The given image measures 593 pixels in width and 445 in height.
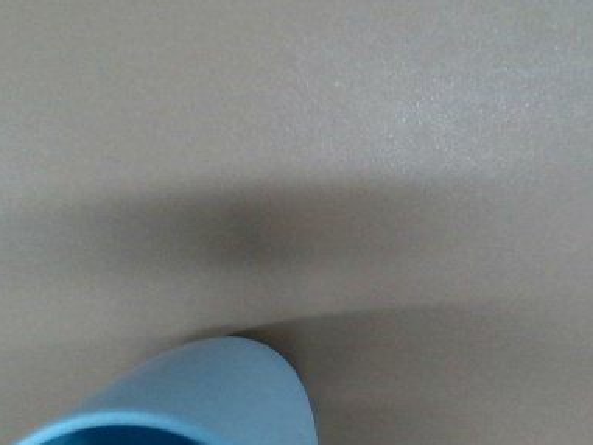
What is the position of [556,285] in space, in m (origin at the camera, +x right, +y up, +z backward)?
(0.097, -0.023, -0.215)

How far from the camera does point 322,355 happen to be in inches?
9.02

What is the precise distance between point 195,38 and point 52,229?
89mm

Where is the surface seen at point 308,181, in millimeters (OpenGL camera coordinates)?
(5, 15, -223)

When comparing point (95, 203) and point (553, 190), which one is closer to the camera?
point (553, 190)

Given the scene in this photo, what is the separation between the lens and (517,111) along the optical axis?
21.1 cm

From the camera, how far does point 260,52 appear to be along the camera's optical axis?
22.0 cm

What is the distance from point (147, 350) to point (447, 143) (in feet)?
0.455

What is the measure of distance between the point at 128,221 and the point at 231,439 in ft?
0.407

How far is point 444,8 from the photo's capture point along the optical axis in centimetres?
21.1

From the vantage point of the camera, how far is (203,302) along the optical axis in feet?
0.762

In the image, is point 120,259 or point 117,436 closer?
point 117,436

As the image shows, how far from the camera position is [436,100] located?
0.703 ft

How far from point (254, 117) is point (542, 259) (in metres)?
0.117

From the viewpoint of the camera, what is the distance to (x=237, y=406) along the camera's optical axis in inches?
5.78

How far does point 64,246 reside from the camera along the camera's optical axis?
0.776 feet

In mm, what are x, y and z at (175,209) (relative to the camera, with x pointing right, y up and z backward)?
(-45, 4, -230)

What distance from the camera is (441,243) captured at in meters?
0.219

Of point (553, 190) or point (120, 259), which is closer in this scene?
point (553, 190)

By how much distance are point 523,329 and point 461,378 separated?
30mm
